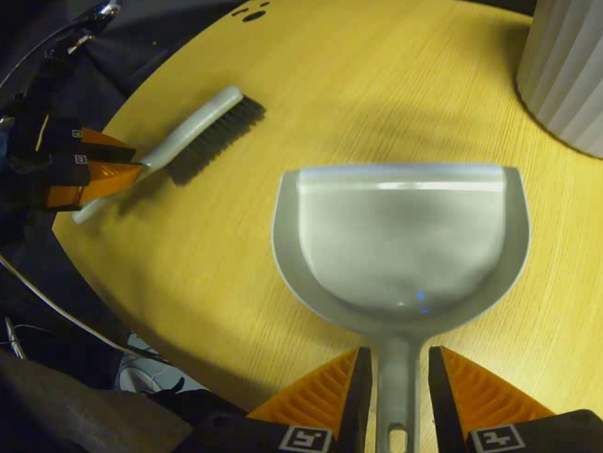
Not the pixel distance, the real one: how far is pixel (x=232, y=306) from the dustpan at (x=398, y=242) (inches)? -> Close to 6.8 inches.
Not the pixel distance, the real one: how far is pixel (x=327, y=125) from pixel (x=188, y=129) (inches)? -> Close to 6.1 inches.
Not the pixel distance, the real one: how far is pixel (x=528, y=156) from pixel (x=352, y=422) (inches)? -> Close to 11.8 inches.
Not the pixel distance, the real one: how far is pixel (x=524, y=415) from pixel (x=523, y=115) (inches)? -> Close to 13.0 inches.
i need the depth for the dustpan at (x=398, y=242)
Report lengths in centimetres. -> About 20.1 centimetres.
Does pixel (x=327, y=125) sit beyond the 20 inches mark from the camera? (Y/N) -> N
